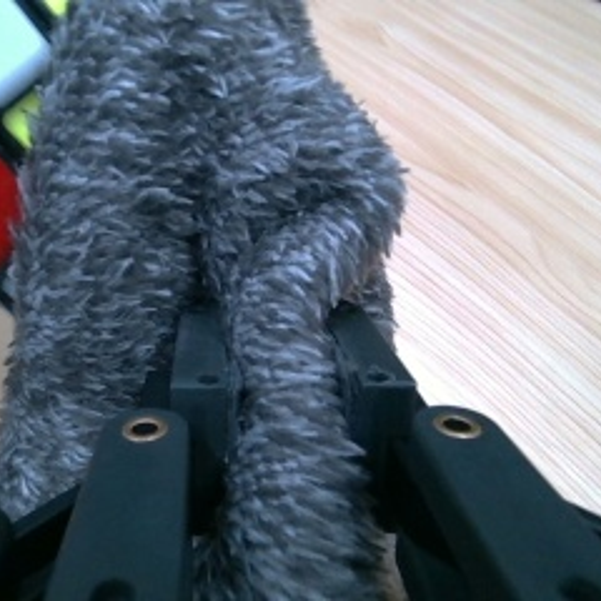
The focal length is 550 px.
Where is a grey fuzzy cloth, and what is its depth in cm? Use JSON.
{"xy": [211, 174], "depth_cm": 9.1}
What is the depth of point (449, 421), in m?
0.071
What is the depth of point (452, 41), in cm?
36.7
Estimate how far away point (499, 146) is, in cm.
29.9
